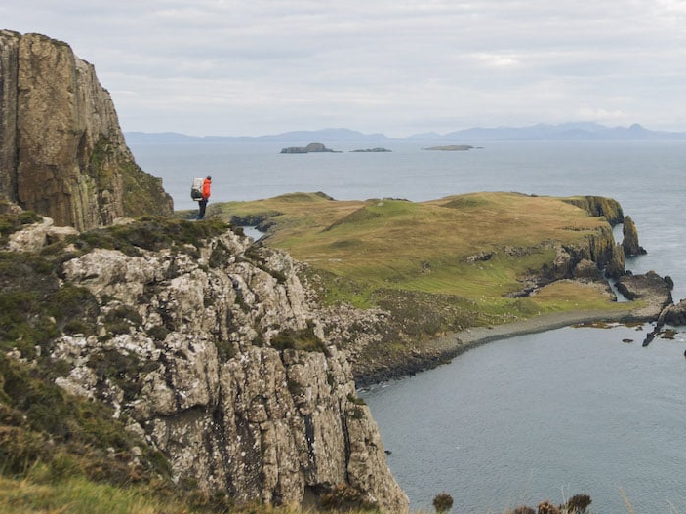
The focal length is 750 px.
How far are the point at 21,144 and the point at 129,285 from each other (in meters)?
20.6

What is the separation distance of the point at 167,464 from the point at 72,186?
2799 cm

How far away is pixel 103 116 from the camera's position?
55.3 meters

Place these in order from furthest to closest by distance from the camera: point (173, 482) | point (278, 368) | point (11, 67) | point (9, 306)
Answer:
point (11, 67)
point (278, 368)
point (9, 306)
point (173, 482)

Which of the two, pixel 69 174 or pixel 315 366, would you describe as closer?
pixel 315 366

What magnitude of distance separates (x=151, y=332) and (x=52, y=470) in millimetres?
14214

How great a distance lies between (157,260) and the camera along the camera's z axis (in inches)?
1322

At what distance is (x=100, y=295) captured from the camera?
102 feet

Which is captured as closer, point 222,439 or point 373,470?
point 222,439

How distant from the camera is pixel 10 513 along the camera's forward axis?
1305 cm

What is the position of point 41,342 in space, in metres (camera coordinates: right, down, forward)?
(-11.37, 3.25, 27.54)

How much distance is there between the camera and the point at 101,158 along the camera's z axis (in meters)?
53.5

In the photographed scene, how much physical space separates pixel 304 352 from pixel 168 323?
6783 millimetres

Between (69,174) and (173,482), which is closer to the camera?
(173,482)

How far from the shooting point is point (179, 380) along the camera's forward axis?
96.3ft

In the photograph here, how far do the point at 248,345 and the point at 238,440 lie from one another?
14.3 ft

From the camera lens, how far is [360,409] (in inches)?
1464

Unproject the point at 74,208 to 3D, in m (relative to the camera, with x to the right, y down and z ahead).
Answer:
(-18.12, -3.28, 49.27)

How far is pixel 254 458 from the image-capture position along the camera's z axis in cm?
3069

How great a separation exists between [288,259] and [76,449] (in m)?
24.8

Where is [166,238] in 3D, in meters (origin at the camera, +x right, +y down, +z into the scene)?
(-8.50, -0.88, 35.50)

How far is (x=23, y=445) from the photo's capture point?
16.3 metres

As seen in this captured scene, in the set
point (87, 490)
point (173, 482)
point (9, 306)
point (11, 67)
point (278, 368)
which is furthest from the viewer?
point (11, 67)
